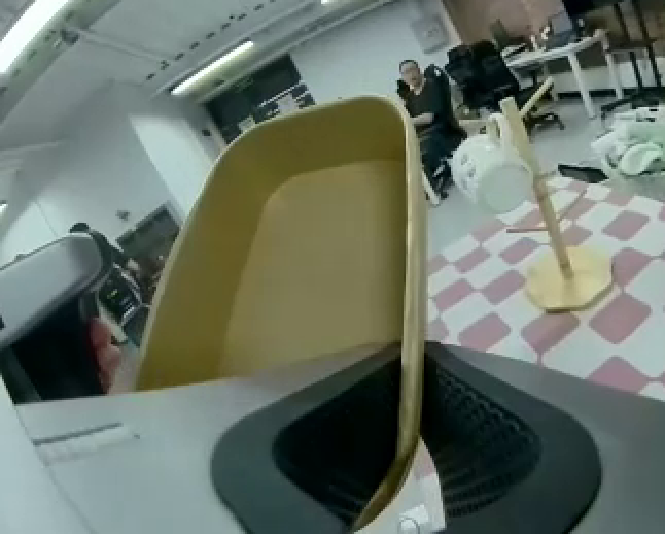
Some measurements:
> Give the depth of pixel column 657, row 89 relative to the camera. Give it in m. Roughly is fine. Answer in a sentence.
Relative to the camera, pixel column 657, row 89 sits at a depth of 1.4 m.
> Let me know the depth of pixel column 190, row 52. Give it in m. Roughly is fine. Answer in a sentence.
Looking through the camera, pixel column 190, row 52 is about 3.5 m away.
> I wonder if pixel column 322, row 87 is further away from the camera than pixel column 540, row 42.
Yes
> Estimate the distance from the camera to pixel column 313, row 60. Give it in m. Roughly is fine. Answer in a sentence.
The picture puts pixel column 313, row 60 at a depth of 4.5 m.
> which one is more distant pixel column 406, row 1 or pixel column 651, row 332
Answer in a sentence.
Measured from the camera, the farther of pixel column 406, row 1 and pixel column 651, row 332 is pixel column 406, row 1.
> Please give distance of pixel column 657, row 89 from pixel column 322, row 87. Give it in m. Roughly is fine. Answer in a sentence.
As the crow flies, pixel column 657, row 89 to pixel column 322, row 87 is 4.7 m.
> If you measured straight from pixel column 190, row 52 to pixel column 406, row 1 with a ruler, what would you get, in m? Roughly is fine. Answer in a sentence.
The vector from pixel column 190, row 52 to pixel column 406, row 1 has a length of 3.6 m.
